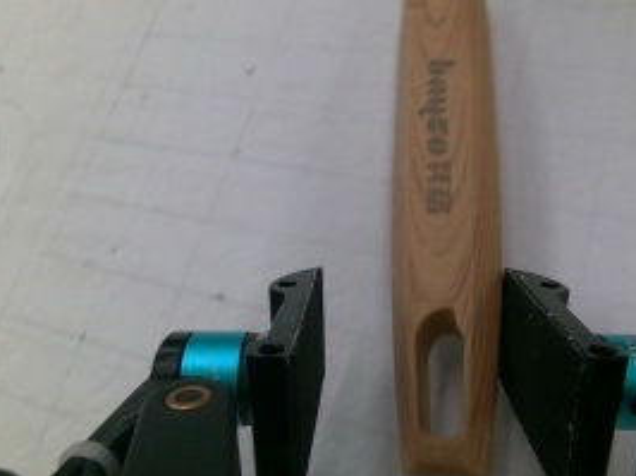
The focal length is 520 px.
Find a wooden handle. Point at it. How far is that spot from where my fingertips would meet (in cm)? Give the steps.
Where the fingertips would meet: at (407, 321), depth ≈ 11.4 cm
Wooden handle: at (445, 211), depth ≈ 10.0 cm
Forward = object depth − fingertip depth = 10.0 − 11.4 = -1.4 cm
Right of the fingertips ≈ 0.6 cm
Down from the fingertips ≈ -2.2 cm
Straight-line distance = √(forward² + right² + down²) = √((-1.4)² + 0.6² + (-2.2)²) = 2.7 cm
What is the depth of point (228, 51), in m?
0.159
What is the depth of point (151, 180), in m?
0.150
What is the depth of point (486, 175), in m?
0.109
